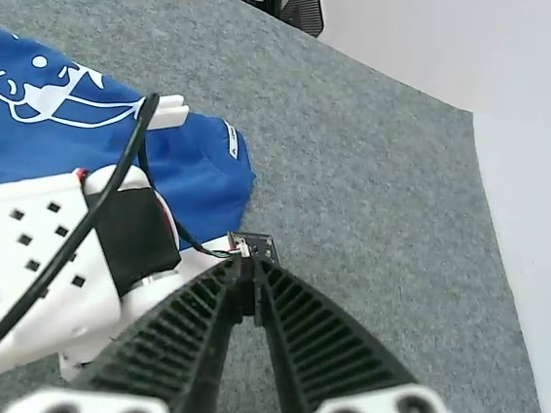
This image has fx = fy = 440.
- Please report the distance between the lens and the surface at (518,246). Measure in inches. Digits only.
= 20.2
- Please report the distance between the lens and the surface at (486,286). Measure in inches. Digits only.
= 17.8
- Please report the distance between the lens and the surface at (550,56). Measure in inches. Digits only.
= 21.6
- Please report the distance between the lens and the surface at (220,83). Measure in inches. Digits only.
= 17.8
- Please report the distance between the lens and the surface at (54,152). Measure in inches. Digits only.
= 14.0
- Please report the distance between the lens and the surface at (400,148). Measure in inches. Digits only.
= 19.8
